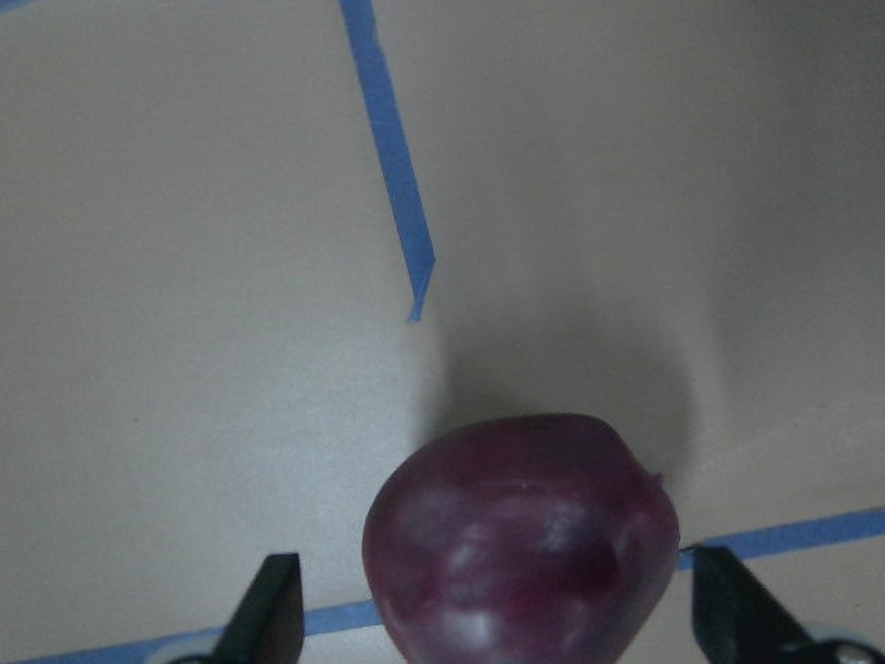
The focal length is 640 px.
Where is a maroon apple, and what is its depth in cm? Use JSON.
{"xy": [520, 540], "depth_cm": 16.6}
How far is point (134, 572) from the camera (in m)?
0.241
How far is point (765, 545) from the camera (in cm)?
21.2
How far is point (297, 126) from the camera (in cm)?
20.7
